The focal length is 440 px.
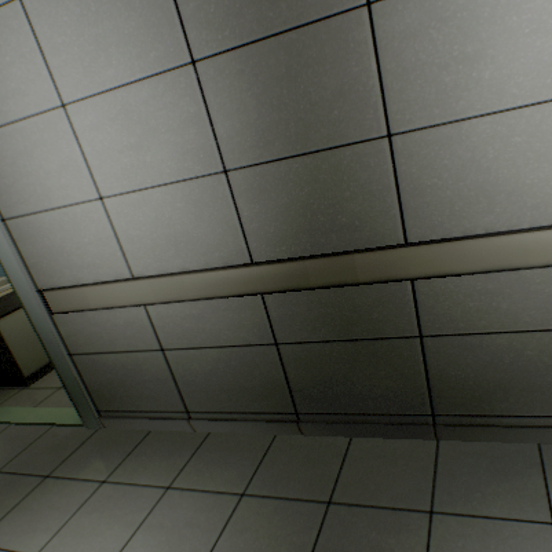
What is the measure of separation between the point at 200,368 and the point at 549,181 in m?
2.16

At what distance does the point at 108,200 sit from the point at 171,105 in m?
0.69

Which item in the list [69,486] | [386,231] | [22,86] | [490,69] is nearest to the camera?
[490,69]

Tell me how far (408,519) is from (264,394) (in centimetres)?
109

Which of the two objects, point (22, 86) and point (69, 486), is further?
point (69, 486)

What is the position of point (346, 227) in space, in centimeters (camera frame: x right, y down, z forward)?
(34, -22, 208)

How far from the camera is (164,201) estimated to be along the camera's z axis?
2433 millimetres

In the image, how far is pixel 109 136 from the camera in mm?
2411

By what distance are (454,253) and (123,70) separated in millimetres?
1780

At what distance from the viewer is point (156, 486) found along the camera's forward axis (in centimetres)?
263

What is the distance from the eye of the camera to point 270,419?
2758 mm

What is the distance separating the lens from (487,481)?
197 centimetres

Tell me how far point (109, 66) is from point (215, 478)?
224 cm

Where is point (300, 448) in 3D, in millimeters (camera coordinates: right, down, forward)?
(157, 1031, 2578)

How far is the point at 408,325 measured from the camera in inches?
84.6

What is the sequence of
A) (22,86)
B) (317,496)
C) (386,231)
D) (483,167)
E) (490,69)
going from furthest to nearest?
(22,86) > (317,496) > (386,231) > (483,167) > (490,69)

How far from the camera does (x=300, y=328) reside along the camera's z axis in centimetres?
240

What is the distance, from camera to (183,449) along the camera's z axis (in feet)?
9.49

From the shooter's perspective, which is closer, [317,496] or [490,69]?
[490,69]

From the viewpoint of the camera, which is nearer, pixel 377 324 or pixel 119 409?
pixel 377 324

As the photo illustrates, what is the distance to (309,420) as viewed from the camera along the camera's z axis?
264cm

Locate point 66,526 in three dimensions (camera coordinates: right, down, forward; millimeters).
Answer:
(-1157, 1411, 2535)

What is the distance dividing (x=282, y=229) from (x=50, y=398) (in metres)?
3.15
